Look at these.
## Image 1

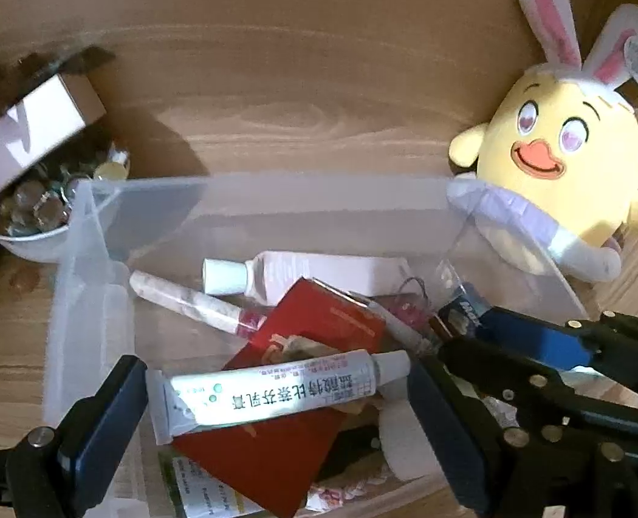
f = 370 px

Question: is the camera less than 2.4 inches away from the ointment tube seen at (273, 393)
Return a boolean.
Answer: False

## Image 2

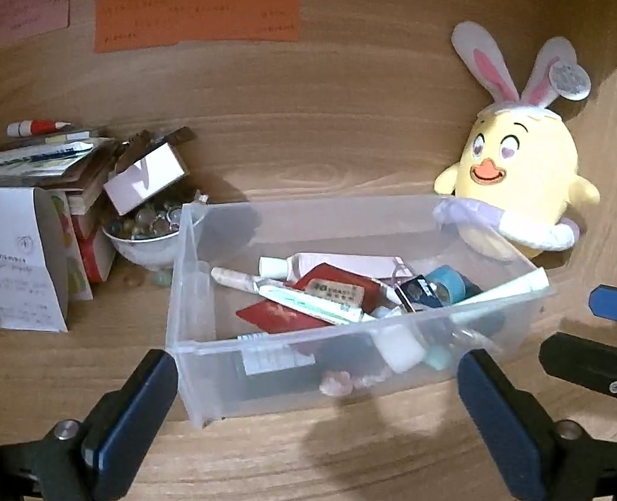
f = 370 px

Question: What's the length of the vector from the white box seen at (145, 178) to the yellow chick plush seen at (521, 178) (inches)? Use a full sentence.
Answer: From the white box seen at (145, 178) to the yellow chick plush seen at (521, 178) it is 14.1 inches.

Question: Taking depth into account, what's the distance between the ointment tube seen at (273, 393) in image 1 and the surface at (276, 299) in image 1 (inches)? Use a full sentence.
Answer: The direct distance between the ointment tube seen at (273, 393) in image 1 and the surface at (276, 299) in image 1 works out to 4.4 inches.

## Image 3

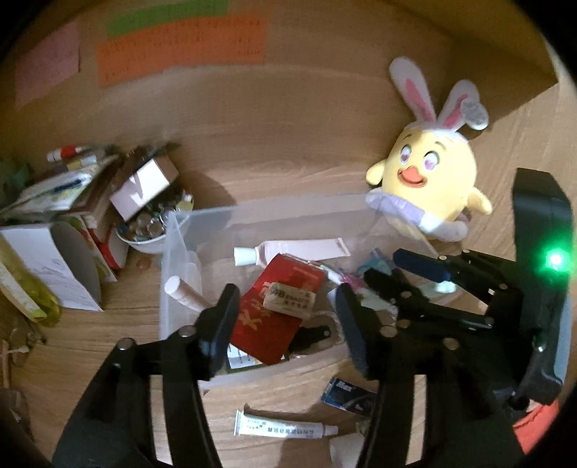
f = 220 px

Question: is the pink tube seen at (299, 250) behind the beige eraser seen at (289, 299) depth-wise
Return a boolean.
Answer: True

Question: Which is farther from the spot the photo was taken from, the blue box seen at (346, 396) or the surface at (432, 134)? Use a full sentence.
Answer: When the blue box seen at (346, 396) and the surface at (432, 134) are compared by camera distance, the farther is the surface at (432, 134).

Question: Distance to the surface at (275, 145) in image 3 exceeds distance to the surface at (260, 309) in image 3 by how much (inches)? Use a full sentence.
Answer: The front-to-back separation from the surface at (260, 309) in image 3 back to the surface at (275, 145) in image 3 is 4.6 inches.

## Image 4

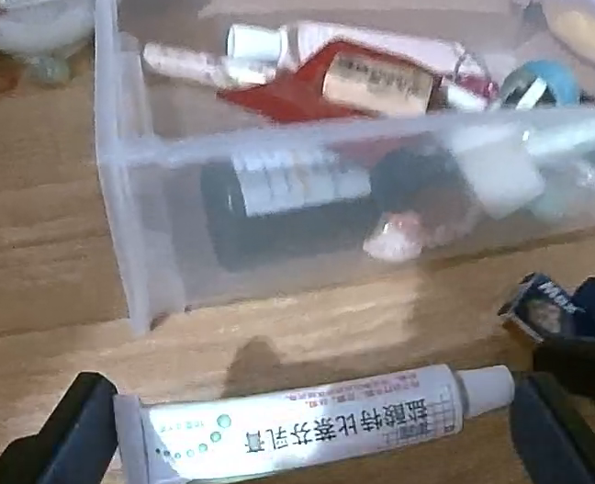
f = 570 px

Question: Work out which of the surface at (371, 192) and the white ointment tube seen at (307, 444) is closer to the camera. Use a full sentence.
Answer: In the depth comparison of the surface at (371, 192) and the white ointment tube seen at (307, 444), the closer one is the white ointment tube seen at (307, 444).

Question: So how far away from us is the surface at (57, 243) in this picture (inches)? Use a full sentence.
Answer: The distance between the lens and the surface at (57, 243) is 8.0 inches.

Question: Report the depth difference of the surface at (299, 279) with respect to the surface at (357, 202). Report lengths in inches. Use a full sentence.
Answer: The surface at (299, 279) sits deeper in the scene than the surface at (357, 202), by 1.1 inches.

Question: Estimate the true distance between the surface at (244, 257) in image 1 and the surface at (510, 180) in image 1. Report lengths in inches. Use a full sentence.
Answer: The real-world distance between the surface at (244, 257) in image 1 and the surface at (510, 180) in image 1 is approximately 8.2 inches.

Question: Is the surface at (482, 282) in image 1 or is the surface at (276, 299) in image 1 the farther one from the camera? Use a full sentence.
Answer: Of the surface at (482, 282) in image 1 and the surface at (276, 299) in image 1, the one farther from the camera is the surface at (482, 282) in image 1.

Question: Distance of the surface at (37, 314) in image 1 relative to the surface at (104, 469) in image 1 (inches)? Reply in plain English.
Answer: Straight-line distance, the surface at (104, 469) in image 1 to the surface at (37, 314) in image 1: 6.5 inches.

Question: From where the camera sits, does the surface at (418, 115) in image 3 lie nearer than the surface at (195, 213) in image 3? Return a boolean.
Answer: False

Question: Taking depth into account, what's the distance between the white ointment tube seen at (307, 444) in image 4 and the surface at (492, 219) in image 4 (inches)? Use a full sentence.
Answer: Taking depth into account, the white ointment tube seen at (307, 444) in image 4 and the surface at (492, 219) in image 4 are 5.1 inches apart.

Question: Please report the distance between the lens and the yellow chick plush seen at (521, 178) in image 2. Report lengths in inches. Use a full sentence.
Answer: The yellow chick plush seen at (521, 178) in image 2 has a depth from the camera of 12.4 inches.

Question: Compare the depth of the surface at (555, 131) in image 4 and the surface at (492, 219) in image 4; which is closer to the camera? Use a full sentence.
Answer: Looking at the surface at (555, 131) in image 4 and the surface at (492, 219) in image 4, the camera sits closer to the surface at (555, 131) in image 4.

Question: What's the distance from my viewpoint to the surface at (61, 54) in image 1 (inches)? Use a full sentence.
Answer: The depth of the surface at (61, 54) in image 1 is 6.9 inches.

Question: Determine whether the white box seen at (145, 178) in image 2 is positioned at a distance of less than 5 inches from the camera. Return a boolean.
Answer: False

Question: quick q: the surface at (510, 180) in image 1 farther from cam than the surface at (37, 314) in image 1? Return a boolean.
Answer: True

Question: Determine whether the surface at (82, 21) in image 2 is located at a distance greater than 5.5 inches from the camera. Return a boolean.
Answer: True

